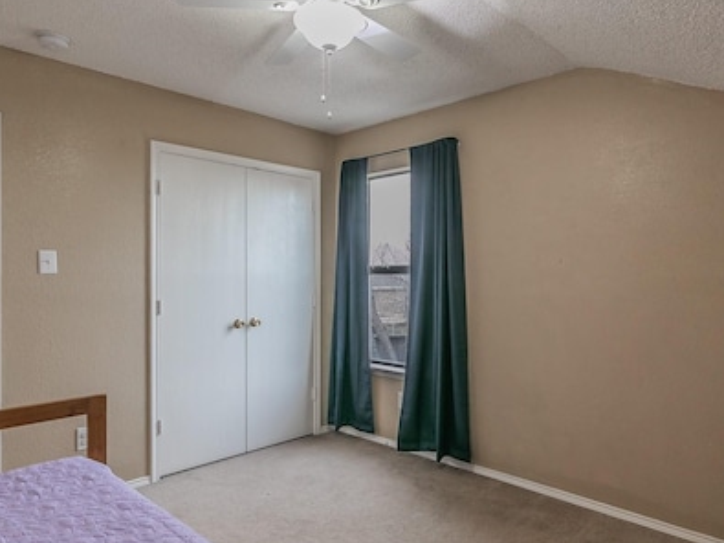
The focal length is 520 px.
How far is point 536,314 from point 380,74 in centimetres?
164

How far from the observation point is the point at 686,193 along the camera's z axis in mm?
2468

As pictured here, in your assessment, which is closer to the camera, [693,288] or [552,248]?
[693,288]

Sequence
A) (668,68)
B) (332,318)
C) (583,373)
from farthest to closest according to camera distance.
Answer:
(332,318)
(583,373)
(668,68)

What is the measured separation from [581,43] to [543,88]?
0.63 meters

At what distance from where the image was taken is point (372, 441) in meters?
3.87

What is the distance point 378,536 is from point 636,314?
1711 millimetres

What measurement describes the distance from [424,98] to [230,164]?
1.37 meters

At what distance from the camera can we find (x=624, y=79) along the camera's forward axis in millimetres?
2655

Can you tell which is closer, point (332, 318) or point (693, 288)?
point (693, 288)

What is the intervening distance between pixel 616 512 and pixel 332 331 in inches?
88.9

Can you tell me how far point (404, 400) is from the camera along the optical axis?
11.6 ft

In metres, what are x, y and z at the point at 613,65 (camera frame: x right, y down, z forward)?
(1.25, -1.03, 2.57)

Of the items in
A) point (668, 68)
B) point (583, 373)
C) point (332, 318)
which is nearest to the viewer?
point (668, 68)

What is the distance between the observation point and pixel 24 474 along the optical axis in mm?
1734

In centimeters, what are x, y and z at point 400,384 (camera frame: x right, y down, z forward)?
(28, 82, 374)

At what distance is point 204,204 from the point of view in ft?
11.3

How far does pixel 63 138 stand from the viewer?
2.83 meters

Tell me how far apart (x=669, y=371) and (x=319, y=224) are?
2610 millimetres

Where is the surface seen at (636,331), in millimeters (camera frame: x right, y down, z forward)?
(1417, 309, 2624)

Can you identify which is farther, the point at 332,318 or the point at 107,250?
the point at 332,318

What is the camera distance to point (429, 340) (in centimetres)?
347

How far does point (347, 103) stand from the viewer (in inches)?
135
